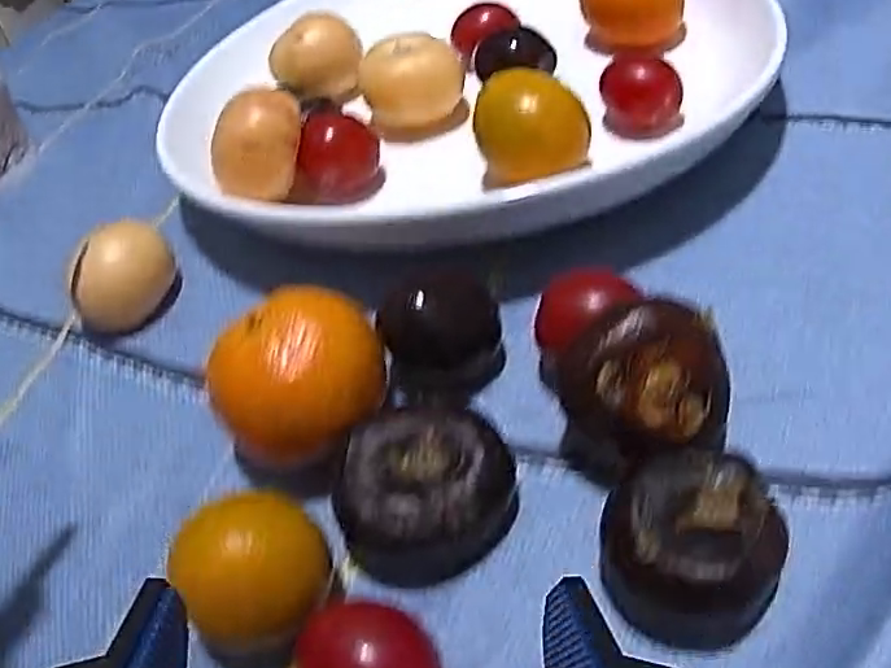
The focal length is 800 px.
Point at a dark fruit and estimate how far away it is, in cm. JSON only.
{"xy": [424, 490], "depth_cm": 17.7}
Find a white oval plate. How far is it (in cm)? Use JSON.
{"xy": [726, 9], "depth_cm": 27.9}
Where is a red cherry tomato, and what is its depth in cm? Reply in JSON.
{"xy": [366, 659], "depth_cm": 14.8}
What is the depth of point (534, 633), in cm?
16.7
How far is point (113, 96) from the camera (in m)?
0.45
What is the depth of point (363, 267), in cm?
26.5
